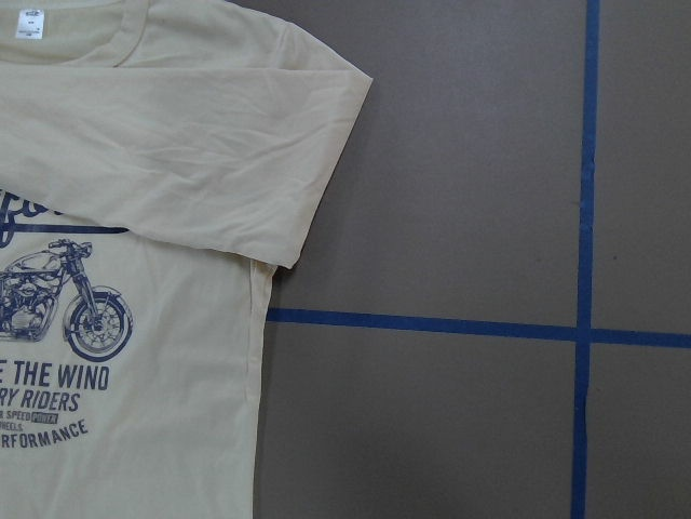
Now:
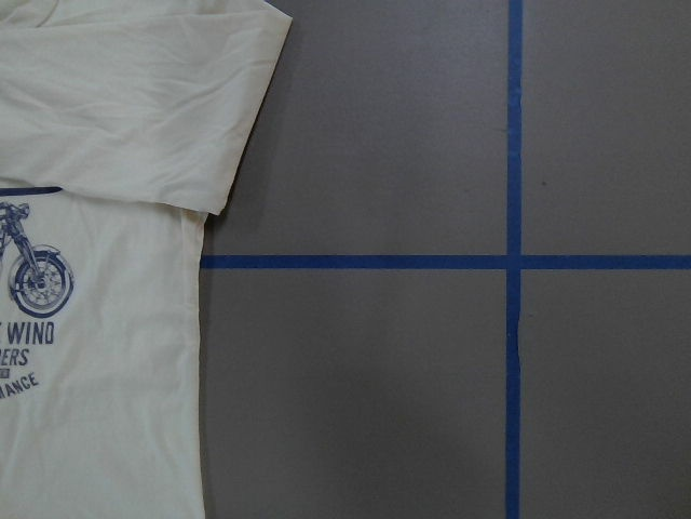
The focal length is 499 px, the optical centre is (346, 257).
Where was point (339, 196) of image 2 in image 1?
[411, 256]
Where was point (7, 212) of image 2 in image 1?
[67, 249]
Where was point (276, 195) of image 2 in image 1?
[347, 251]
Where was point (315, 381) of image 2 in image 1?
[377, 444]
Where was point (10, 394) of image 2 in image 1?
[56, 441]
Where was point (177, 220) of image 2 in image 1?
[246, 270]
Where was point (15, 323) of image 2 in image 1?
[67, 366]
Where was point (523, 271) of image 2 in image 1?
[592, 345]
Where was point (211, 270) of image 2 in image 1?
[276, 323]
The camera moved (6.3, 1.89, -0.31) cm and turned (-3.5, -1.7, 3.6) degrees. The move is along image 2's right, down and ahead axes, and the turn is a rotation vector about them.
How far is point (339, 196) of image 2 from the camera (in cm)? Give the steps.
In image 1: (411, 256)
Lens distortion: small
Corrected for the turn = (411, 256) rotated by (3.5, 1.7, -3.6) degrees = (425, 221)
Shift in x = 425 − 339 = 86 px
Pixels from centre = 425 − 346 = 79 px
Depth = (focal length × move right − pixels from centre × move ahead) ÷ shift = (499 × 6.3 − 79 × (-0.31)) ÷ 86 = (3143.7 − (-24.49)) ÷ 86 = 3168.19 ÷ 86 = 36.8 cm
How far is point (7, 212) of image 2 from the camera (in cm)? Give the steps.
In image 1: (67, 249)
Lens distortion: small
Corrected for the turn = (67, 249) rotated by (3.5, 1.7, -3.6) degrees = (85, 236)
Shift in x = 85 − 7 = 78 px
Pixels from centre = 85 − 346 = -261 px
Depth = (focal length × move right − pixels from centre × move ahead) ÷ shift = (499 × 6.3 − (-261) × (-0.31)) ÷ 78 = (3143.7 − 80.91) ÷ 78 = 3062.79 ÷ 78 = 39.3 cm
